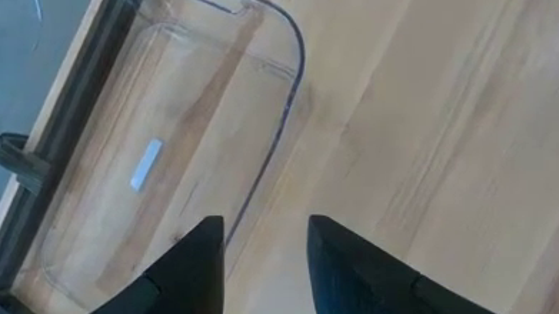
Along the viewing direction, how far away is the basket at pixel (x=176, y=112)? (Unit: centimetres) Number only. 33.9
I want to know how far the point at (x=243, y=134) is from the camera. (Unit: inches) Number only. 12.9
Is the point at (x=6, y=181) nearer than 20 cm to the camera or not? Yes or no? No
